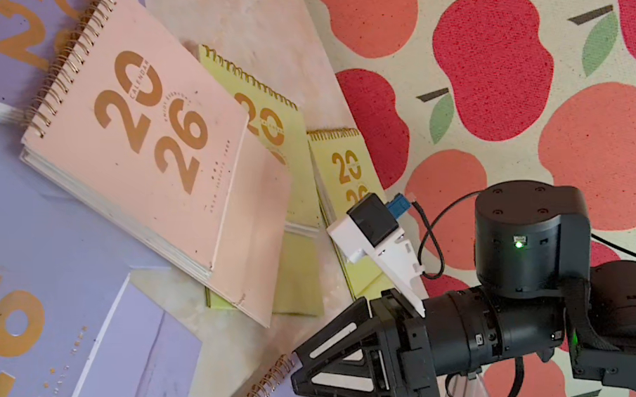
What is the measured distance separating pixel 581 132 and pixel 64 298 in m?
0.65

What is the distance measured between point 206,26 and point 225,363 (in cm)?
29.3

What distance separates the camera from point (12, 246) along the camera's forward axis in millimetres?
221

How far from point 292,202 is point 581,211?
0.24 m

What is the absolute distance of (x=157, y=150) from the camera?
0.31m

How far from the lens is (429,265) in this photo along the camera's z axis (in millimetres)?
791

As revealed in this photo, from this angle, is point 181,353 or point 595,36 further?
point 595,36

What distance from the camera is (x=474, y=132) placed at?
2.316ft

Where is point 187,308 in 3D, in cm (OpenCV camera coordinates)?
(-9.3, 7.4, 32.4)

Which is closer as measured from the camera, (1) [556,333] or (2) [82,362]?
(2) [82,362]

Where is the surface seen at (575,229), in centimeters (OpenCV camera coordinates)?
(15.8, 2.0, 29.9)

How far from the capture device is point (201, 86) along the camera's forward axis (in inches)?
14.66

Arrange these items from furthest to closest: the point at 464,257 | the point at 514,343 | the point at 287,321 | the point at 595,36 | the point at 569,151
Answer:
1. the point at 464,257
2. the point at 569,151
3. the point at 595,36
4. the point at 287,321
5. the point at 514,343

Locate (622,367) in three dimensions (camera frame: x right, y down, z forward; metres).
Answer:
(0.193, 0.102, 0.302)

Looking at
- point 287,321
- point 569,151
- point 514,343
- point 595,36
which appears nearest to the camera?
point 514,343

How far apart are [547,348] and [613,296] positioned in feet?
0.17

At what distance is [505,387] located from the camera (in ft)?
2.60

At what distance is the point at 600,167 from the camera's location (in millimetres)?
655

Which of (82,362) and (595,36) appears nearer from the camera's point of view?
(82,362)

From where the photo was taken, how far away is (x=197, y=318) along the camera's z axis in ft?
1.08

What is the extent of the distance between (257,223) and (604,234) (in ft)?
1.74

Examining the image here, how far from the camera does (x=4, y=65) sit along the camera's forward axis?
0.26m

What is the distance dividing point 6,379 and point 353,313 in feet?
0.83
